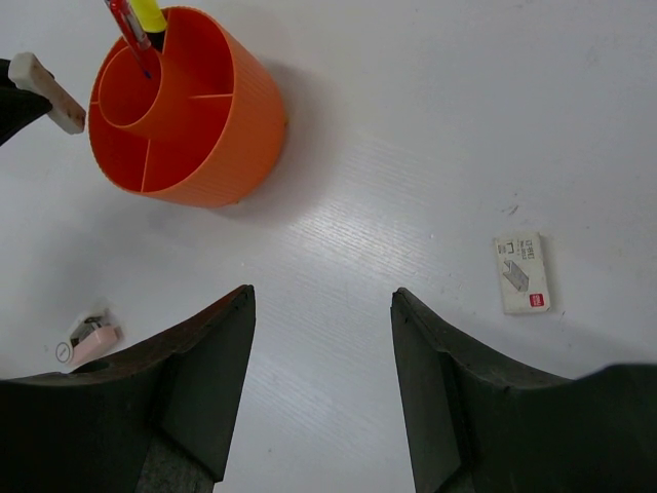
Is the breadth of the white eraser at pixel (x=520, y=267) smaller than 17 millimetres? No
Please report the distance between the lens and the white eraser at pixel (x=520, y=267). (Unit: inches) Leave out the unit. 10.9
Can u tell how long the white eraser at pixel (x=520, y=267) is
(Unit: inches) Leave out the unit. 2.2
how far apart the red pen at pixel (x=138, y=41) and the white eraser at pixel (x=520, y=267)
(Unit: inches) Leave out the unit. 11.9
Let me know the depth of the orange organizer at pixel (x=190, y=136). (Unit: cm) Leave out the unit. 31.1
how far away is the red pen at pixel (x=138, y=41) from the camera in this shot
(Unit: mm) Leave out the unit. 267
